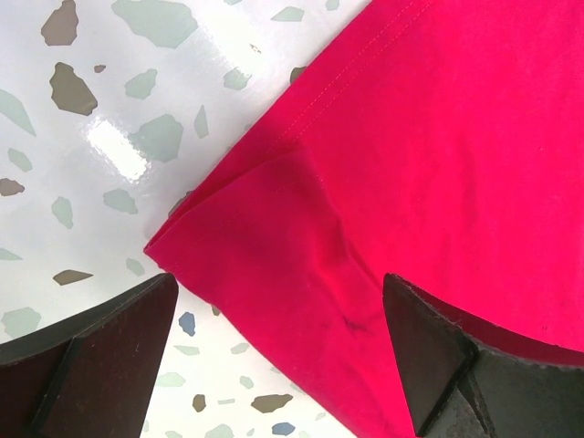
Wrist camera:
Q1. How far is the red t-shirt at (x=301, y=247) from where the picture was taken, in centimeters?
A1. About 20.0 centimeters

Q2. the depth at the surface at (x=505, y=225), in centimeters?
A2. About 22.1 centimeters

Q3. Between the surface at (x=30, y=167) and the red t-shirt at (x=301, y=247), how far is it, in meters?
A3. About 0.138 meters

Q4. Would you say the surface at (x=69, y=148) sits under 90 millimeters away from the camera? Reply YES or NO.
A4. NO

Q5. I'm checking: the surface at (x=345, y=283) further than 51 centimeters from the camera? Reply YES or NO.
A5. NO

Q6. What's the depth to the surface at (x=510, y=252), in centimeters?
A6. About 22.8 centimeters

